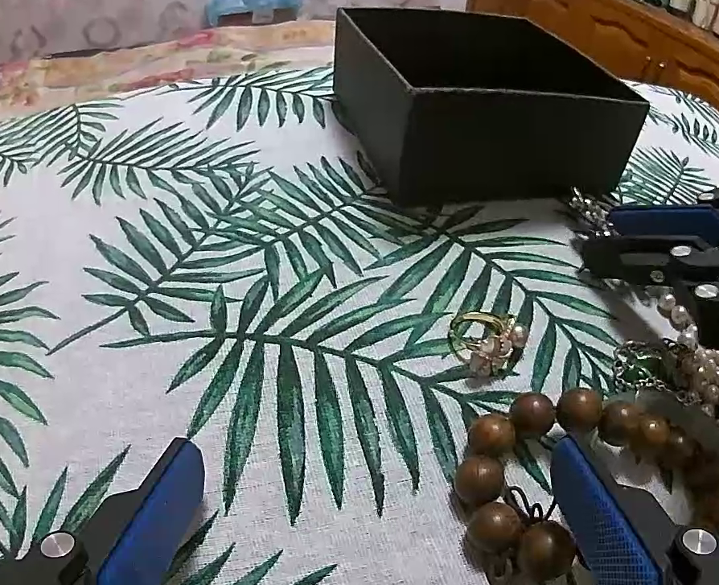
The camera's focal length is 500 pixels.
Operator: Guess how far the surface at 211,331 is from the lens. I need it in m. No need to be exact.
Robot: roughly 0.16 m
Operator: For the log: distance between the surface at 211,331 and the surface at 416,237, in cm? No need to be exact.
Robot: roughly 9 cm
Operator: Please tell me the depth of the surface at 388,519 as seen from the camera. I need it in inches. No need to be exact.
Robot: roughly 5 in
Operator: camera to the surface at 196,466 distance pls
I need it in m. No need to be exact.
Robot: roughly 0.12 m
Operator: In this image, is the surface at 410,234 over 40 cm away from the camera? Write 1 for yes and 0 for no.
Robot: 0
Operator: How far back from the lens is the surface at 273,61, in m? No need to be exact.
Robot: roughly 1.09 m
